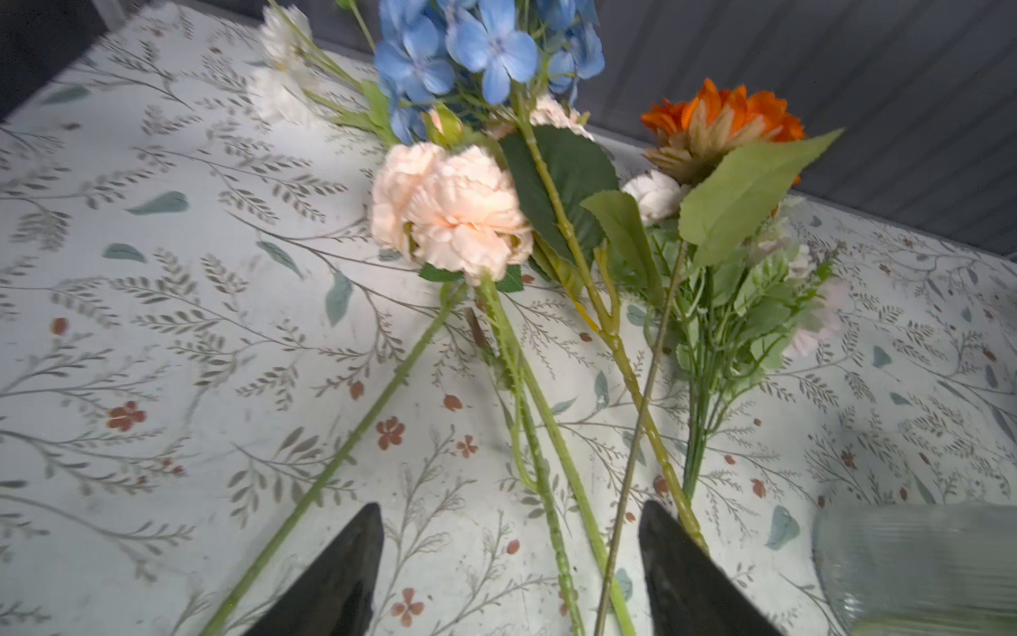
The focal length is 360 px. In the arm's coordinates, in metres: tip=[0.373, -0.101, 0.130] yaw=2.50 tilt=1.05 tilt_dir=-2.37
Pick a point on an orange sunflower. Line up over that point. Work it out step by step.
Orange sunflower: at (701, 129)
Going straight down, the gripper lands at: (454, 537)
Gap right in the picture ≈ 0.118 m
Gap up in the picture ≈ 0.197 m
Picture right, in the arm's axes = (cos(yaw), sin(yaw)) = (cos(2.50), sin(2.50)) = (-0.801, 0.598)
Picture up, in the arm's axes = (-sin(yaw), cos(yaw)) = (-0.598, -0.801)
Move = gap right · picture right + gap up · picture up = 0.118 · (-0.801, 0.598) + 0.197 · (-0.598, -0.801) = (-0.212, -0.087) m
New position = tip + move = (0.373, -0.101) + (-0.212, -0.087) = (0.161, -0.188) m
Distance to move = √((-0.212)² + (-0.087)²) = 0.229 m
Already lined up (within 0.02 m)? 0.229 ≥ 0.02, so no
